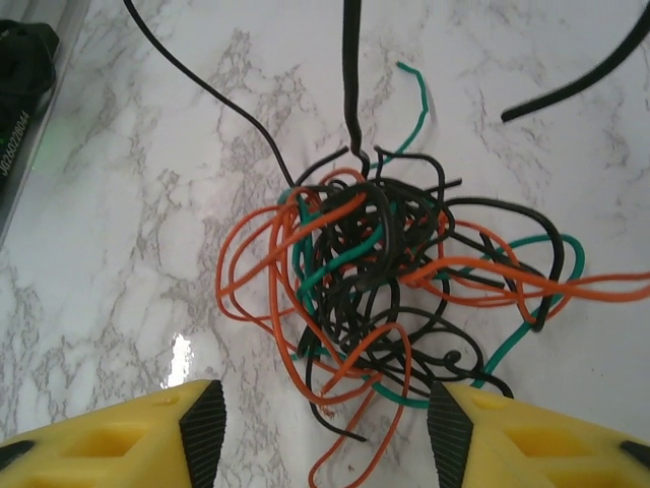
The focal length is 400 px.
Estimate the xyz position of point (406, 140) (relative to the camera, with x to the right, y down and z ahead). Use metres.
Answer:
(0.044, -0.057, 0.214)

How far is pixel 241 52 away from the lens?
25.6 centimetres

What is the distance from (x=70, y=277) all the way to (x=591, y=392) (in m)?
0.235

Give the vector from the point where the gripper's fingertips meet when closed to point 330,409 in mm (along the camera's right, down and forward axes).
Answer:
(2, 29, 66)

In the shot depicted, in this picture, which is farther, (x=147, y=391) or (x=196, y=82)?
(x=196, y=82)

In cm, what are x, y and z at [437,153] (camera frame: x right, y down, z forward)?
(5.9, -5.0, 21.1)

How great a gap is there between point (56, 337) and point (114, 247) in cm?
4.8

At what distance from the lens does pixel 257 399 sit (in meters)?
0.163

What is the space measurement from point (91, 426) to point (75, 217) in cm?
17.1

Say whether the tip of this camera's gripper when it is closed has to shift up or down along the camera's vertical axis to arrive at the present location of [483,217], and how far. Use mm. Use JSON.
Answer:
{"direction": "up", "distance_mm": 50}

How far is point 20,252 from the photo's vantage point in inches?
7.89

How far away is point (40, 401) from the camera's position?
16.8cm

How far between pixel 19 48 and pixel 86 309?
0.180 metres

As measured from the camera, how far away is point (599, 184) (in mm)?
197

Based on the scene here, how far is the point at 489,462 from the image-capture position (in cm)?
6.1

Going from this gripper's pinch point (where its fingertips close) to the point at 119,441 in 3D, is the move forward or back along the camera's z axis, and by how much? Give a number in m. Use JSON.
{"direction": "back", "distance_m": 0.021}

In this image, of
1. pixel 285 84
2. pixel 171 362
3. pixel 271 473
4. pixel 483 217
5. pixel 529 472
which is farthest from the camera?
pixel 285 84

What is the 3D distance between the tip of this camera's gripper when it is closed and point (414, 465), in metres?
0.080

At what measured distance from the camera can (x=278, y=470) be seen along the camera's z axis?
151 mm

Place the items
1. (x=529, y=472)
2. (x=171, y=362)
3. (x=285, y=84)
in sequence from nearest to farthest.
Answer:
(x=529, y=472), (x=171, y=362), (x=285, y=84)

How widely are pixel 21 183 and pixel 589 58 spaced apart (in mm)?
333

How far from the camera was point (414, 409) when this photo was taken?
0.158 metres

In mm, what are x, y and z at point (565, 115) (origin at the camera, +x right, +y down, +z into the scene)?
(131, -72, 218)

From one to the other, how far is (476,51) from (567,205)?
114mm

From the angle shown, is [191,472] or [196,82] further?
[196,82]

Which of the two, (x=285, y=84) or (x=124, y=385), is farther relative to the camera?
(x=285, y=84)

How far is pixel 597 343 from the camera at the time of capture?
0.164m
